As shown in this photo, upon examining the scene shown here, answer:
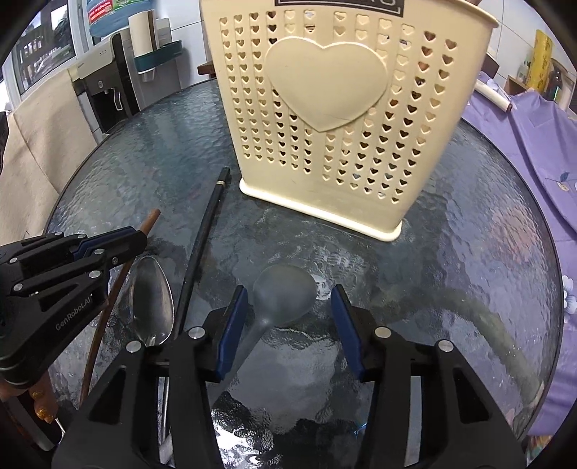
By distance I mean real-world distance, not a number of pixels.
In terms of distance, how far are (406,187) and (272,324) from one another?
109 mm

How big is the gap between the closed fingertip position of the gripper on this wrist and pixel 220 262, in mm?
51

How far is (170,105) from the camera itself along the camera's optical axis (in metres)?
0.33

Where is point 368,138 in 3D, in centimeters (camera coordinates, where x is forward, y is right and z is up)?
(9.9, 4.0, 4.7)

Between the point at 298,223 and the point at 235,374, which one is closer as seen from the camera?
the point at 235,374

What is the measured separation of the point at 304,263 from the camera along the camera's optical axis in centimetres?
14.2

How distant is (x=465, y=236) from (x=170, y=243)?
249 millimetres

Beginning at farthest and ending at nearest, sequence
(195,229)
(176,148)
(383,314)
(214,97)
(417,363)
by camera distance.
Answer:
(214,97), (176,148), (195,229), (383,314), (417,363)

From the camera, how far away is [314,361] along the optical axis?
0.351 feet

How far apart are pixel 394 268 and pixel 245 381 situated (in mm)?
118

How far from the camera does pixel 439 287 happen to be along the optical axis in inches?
5.05

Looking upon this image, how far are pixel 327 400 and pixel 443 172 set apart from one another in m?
0.25

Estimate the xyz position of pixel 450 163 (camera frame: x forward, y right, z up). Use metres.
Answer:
(0.216, 0.206, 0.088)

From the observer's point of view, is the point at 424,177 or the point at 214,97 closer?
the point at 424,177

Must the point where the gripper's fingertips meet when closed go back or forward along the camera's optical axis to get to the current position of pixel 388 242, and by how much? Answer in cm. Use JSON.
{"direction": "forward", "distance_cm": 2.2}

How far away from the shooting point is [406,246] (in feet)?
0.49

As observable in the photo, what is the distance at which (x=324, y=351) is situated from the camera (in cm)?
11.0

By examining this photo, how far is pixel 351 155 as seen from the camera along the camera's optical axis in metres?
0.11

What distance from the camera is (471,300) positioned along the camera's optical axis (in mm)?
119

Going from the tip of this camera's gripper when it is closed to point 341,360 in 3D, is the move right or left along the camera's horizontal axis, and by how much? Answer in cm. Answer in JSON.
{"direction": "right", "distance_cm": 2.8}

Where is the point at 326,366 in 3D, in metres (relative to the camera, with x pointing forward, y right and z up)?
(0.105, 0.021, -0.073)

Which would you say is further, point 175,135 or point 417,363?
point 175,135

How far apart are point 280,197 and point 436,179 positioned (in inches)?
6.70

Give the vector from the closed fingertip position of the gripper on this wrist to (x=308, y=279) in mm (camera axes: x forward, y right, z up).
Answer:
(7, 11, 8)

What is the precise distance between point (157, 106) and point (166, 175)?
0.913 ft

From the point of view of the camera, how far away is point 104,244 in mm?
105

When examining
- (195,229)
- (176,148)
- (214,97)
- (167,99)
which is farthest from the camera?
(167,99)
